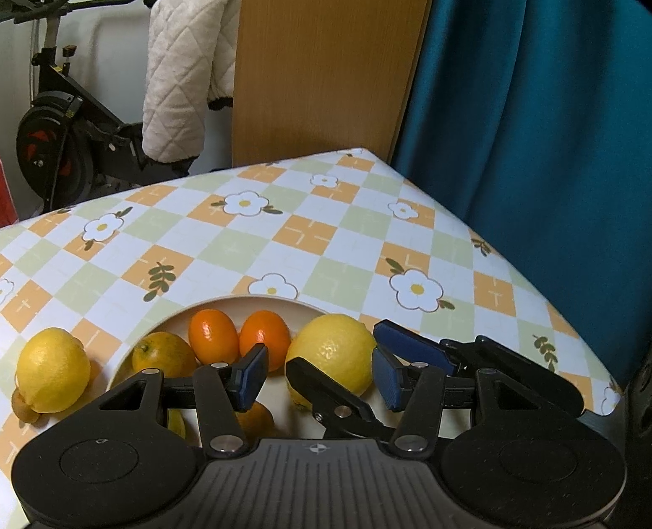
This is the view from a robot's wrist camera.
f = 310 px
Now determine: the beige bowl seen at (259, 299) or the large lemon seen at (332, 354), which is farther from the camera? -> Looks like the beige bowl.
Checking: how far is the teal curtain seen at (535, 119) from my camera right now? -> Around 33.8cm.
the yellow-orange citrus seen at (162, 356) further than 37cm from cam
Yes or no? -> No.
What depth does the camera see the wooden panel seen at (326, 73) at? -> Approximately 47.0cm.
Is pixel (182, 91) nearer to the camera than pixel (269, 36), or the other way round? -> That would be pixel (269, 36).
